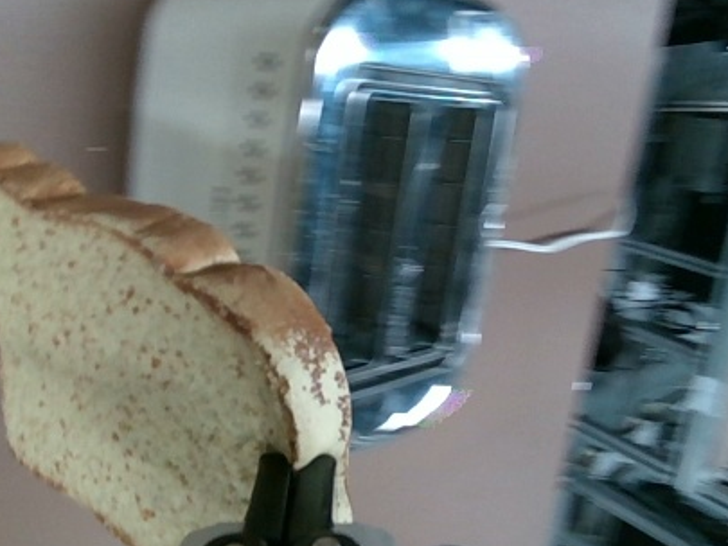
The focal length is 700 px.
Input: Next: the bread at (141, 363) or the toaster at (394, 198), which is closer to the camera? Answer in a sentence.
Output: Of the bread at (141, 363) and the toaster at (394, 198), the lower depth value goes to the bread.
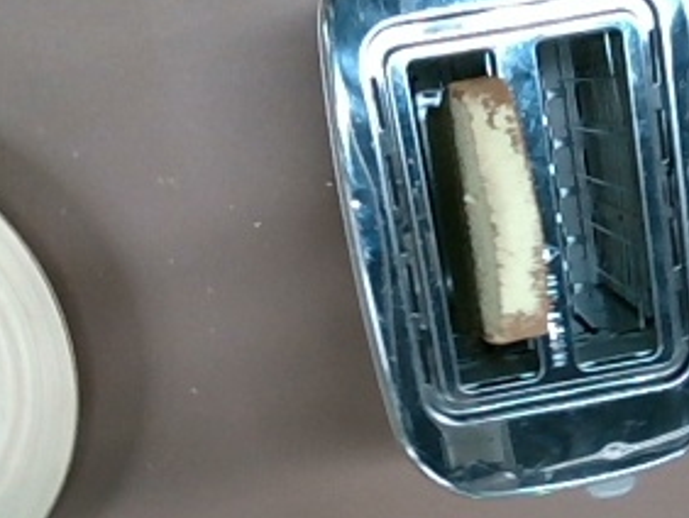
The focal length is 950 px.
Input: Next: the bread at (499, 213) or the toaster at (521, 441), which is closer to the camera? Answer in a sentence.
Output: Of the bread at (499, 213) and the toaster at (521, 441), the lower depth value goes to the bread.
